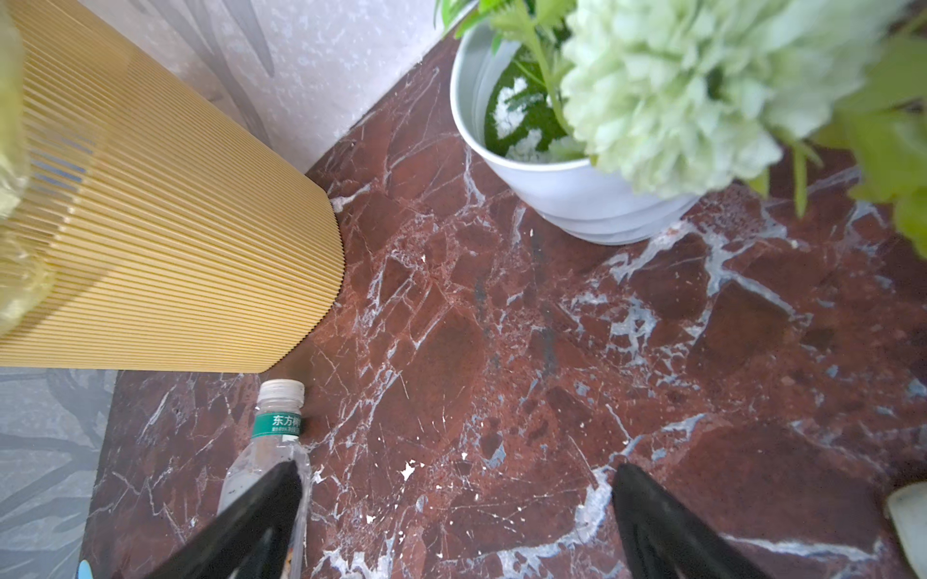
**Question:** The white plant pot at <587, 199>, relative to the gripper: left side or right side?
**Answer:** Right

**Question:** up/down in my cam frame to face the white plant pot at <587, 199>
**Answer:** Up

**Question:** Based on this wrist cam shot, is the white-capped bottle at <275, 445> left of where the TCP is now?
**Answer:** Yes

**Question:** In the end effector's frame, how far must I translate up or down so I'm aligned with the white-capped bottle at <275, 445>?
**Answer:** Down by 6.1 in

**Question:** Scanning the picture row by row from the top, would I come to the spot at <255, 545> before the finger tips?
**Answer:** No

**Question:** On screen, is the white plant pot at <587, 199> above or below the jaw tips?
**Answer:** Above

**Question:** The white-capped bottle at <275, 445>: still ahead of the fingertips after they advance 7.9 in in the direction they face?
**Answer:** No

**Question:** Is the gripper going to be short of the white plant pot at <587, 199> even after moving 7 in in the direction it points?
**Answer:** No

